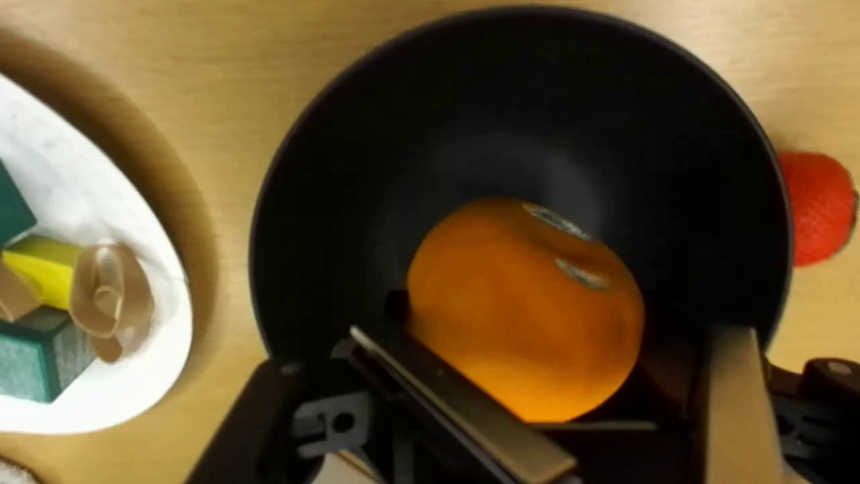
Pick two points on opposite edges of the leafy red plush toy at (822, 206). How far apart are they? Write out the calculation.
Actual size ≈ 3.8 cm
Endpoints: (815, 153), (829, 256)
Apparent size = √((829 - 815)² + (256 - 153)²) = 104 px
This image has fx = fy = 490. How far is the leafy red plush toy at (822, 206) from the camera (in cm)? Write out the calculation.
Depth = focal length × actual size / apparent size = 490 × 3.8 / 104 = 17.9 cm
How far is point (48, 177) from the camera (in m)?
0.220
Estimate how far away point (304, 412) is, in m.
0.099
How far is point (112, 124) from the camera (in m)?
0.209
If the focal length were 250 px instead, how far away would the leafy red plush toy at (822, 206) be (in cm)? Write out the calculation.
Depth = focal length × actual size / apparent size = 250 × 3.8 / 104 = 9.1 cm
